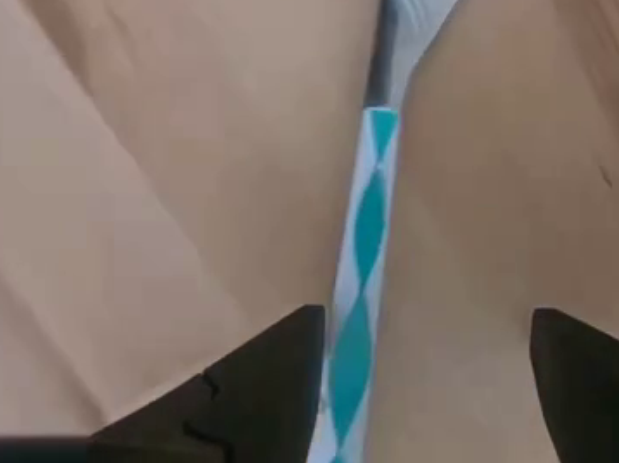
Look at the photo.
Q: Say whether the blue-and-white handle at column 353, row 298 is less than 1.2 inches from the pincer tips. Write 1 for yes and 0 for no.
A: 1
